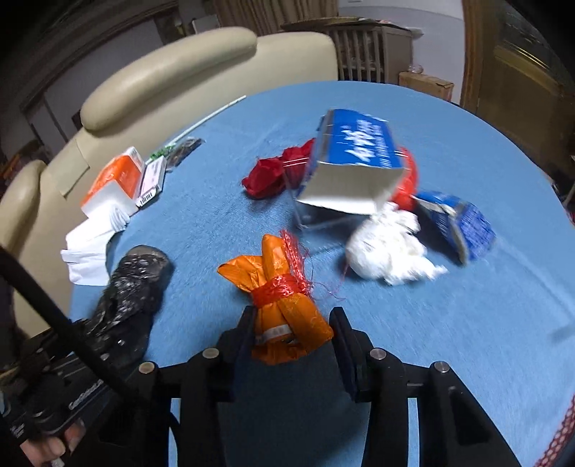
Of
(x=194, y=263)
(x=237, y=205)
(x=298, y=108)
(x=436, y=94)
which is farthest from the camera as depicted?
(x=436, y=94)

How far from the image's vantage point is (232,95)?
0.488 meters

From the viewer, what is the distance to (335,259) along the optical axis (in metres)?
0.172

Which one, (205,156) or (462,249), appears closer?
(462,249)

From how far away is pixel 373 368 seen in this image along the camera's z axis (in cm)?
6.9

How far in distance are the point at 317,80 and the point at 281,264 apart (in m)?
0.822

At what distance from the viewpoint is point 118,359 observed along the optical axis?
0.116 metres

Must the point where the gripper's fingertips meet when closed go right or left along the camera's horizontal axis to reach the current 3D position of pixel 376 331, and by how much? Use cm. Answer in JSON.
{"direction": "right", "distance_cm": 5.7}

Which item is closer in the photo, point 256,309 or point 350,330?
point 350,330

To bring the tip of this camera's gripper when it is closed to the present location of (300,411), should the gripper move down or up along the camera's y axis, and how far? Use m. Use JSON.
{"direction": "down", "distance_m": 0.064}

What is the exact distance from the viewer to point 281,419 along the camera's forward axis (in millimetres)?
113

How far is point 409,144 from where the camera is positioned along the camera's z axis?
0.800ft

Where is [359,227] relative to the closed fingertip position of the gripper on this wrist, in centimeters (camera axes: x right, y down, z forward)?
(4.4, -5.3, 1.1)

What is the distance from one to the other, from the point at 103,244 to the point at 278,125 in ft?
1.073

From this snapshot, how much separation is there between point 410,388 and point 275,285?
8.0 centimetres

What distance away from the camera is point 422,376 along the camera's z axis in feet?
0.211

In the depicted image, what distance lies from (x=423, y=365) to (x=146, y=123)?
65.0cm

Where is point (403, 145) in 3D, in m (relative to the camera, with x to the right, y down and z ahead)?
(0.151, -0.145, 0.244)

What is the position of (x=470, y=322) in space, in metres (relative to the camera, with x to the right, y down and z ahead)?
(0.134, 0.052, 0.118)

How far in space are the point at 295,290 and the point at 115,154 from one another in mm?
567

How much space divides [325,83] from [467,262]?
0.573 m

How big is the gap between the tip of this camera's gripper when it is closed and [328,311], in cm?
3.3

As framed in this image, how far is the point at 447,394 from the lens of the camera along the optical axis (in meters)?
0.048

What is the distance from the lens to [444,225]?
0.136 meters

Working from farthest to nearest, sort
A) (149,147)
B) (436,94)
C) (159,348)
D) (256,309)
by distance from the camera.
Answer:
1. (436,94)
2. (149,147)
3. (159,348)
4. (256,309)

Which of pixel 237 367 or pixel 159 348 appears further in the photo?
pixel 159 348

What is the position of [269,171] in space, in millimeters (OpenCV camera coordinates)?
(-18, -68, 175)
